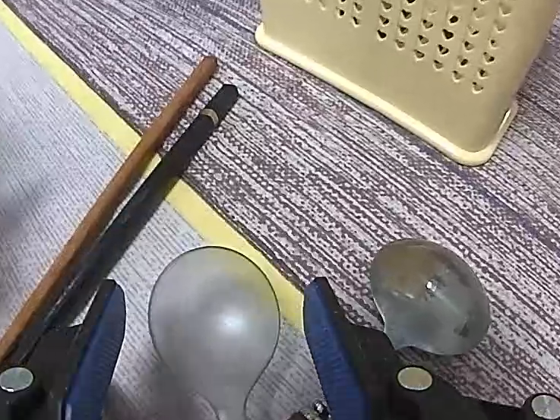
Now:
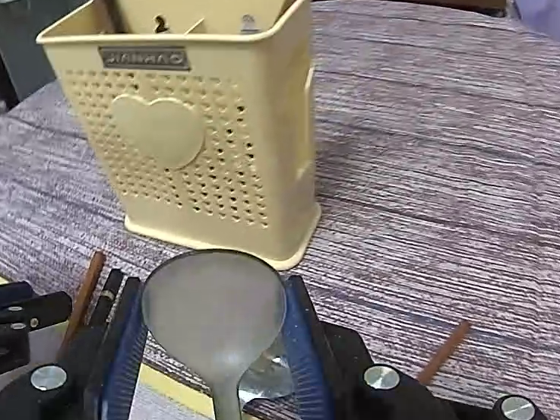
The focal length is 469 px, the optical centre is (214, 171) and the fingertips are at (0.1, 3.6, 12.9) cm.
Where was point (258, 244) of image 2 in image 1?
[450, 114]
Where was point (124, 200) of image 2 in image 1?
[265, 3]
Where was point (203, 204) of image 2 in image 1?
[395, 30]
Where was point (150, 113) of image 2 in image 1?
out of view
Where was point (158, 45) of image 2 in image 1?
out of view
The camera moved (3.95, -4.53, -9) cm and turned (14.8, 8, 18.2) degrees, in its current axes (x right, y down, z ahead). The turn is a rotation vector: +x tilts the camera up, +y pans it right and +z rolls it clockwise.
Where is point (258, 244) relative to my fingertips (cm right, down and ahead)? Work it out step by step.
Match in image 1: (450, 114)
Lens distortion: too large to triangulate
Depth ≈ 27.7 cm
Right of the camera = (x - centre x) × depth / focal length = (258 - 214) × 27.7 / 469 = 2.6 cm
Down from the camera = (y - centre y) × depth / focal length = (244 - 171) × 27.7 / 469 = 4.3 cm
From the fingertips = (right, down, depth) - fingertips = (2.6, 4.3, 27.7) - (0.1, 3.6, 12.9) = (2.5, 0.7, 14.8) cm
Would closing now pinch that exact spot? no
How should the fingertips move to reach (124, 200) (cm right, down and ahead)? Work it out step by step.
Match in image 1: (265, 3)
Lens distortion: too large to triangulate
Depth ≈ 31.7 cm
Right of the camera = (x - centre x) × depth / focal length = (124 - 214) × 31.7 / 469 = -6.1 cm
Down from the camera = (y - centre y) × depth / focal length = (200 - 171) × 31.7 / 469 = 2.0 cm
From the fingertips = (right, down, depth) - fingertips = (-6.1, 2.0, 31.7) - (0.1, 3.6, 12.9) = (-6.2, -1.6, 18.8) cm
Would closing now pinch that exact spot? no
